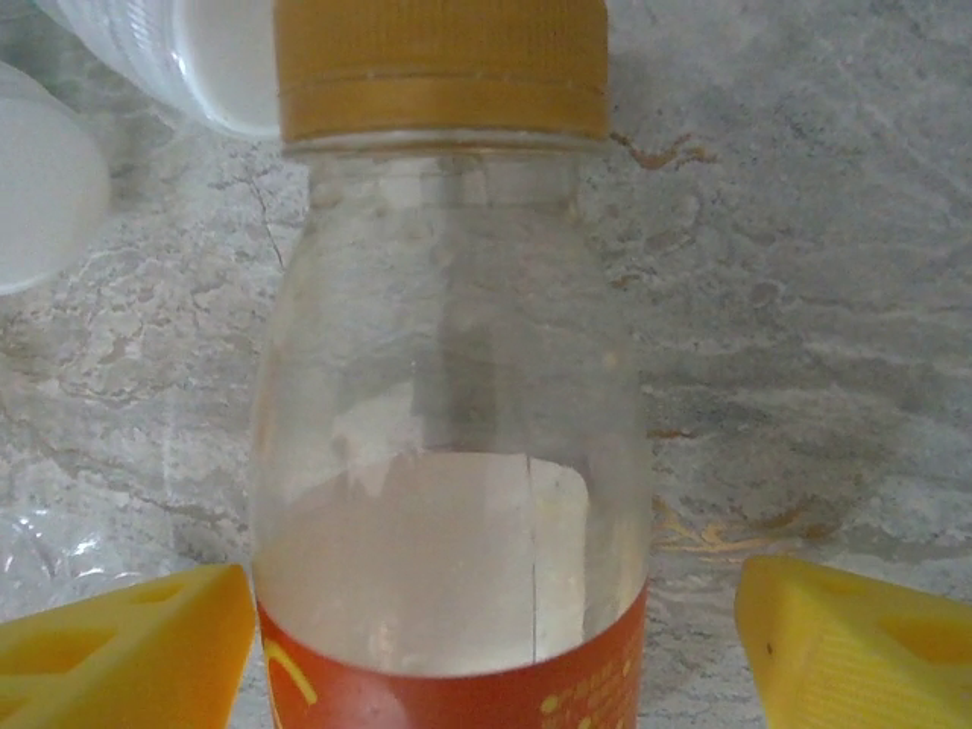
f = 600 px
<question>In its own camera frame, must the tool tip rise or drop to point straight at the amber cap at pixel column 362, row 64?</question>
<answer>up</answer>
<question>Find the depth of the amber cap.</question>
<answer>5.9 cm</answer>
<question>Please report the left/right offset of the amber cap from the gripper.</question>
<answer>left: 1.4 cm</answer>
